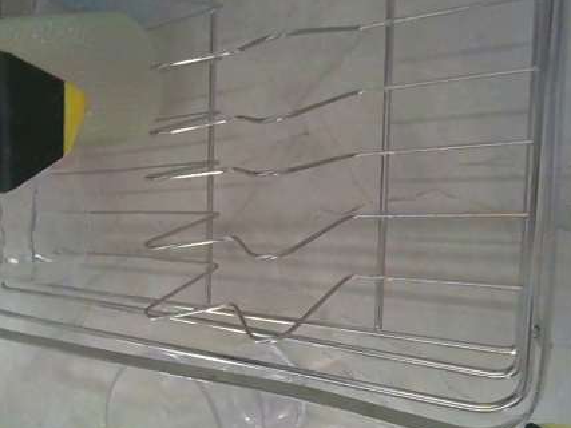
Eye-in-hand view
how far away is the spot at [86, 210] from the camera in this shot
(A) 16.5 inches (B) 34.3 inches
A
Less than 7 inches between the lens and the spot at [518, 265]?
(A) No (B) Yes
A
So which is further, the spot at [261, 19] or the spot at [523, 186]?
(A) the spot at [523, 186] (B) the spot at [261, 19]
B
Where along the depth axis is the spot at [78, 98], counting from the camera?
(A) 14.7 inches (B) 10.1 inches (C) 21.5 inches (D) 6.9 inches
B
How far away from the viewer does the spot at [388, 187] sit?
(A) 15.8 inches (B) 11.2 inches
B
